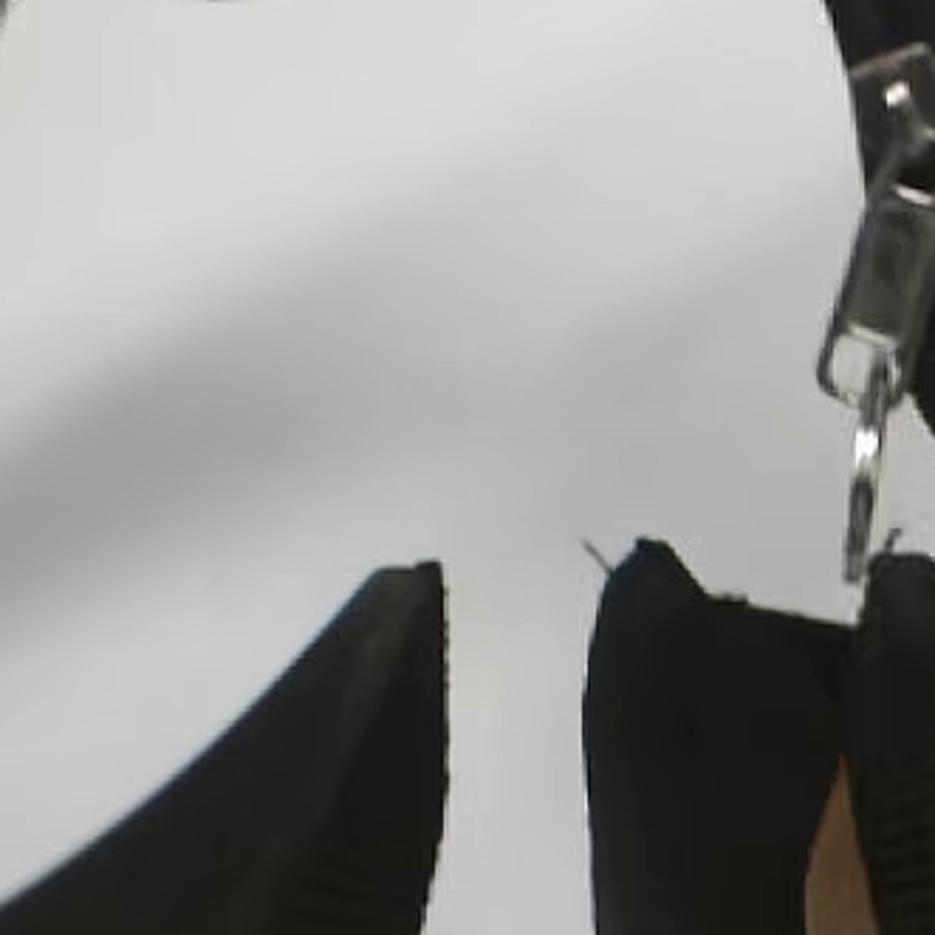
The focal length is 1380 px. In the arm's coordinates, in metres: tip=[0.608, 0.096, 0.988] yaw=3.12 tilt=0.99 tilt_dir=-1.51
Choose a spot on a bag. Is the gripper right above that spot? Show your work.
Bag: pixel (704, 837)
Where the gripper would land: (710, 857)
Error right in the picture ≈ 0.000 m
Error up in the picture ≈ 0.002 m
Picture right, in the arm's axes = (cos(yaw), sin(yaw)) = (cos(3.12), sin(3.12)) = (-1.000, 0.022)
Picture up, in the arm's axes = (-sin(yaw), cos(yaw)) = (-0.022, -1.000)
Move = error right × picture right + error up × picture up = 0.000 × (-1.000, 0.022) + 0.002 × (-0.022, -1.000) = (0.000, -0.002) m
Target = tip + move = (0.608, 0.096) + (0.000, -0.002) = (0.608, 0.094) m
Distance to move = √(0.000² + (-0.002)²) = 0.002 m
Lined up (within 0.02 m)? 0.002 < 0.02, so yes
